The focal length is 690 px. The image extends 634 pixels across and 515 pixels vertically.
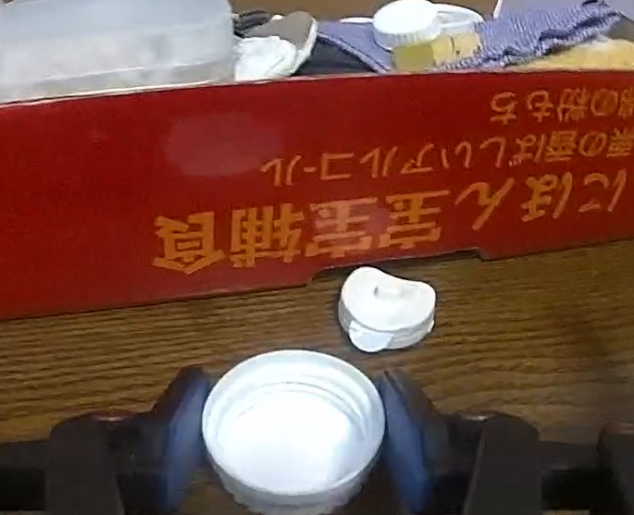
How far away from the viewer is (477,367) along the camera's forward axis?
188 mm

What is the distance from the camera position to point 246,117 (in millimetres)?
165

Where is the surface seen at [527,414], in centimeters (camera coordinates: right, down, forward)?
(5.6, 4.2, 17.5)

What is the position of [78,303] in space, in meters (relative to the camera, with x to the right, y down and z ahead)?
(-0.068, 0.014, 0.191)

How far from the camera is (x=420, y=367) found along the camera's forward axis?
18.7 cm

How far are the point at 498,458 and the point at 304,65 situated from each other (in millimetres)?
199

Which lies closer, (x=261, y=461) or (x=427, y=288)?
(x=261, y=461)

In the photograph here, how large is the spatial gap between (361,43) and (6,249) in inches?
6.67

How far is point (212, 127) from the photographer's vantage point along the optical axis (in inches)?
6.46

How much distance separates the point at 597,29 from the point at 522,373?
14.4 cm

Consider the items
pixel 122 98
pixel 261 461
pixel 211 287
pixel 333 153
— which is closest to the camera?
pixel 261 461

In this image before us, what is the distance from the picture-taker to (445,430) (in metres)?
0.11

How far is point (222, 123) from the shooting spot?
0.539 ft

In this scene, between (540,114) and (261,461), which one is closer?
(261,461)

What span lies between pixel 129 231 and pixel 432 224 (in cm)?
8.8

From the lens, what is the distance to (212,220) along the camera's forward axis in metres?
0.18

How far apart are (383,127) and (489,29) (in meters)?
0.13

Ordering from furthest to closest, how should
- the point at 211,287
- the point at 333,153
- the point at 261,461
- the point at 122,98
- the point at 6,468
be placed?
the point at 211,287 > the point at 333,153 > the point at 122,98 > the point at 261,461 > the point at 6,468

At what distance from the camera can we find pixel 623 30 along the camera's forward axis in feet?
1.00

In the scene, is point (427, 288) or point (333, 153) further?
point (427, 288)

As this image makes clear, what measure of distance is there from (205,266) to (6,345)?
63 millimetres

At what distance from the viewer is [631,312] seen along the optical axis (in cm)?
20.7

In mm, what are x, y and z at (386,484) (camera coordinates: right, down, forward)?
(16, 54, 157)
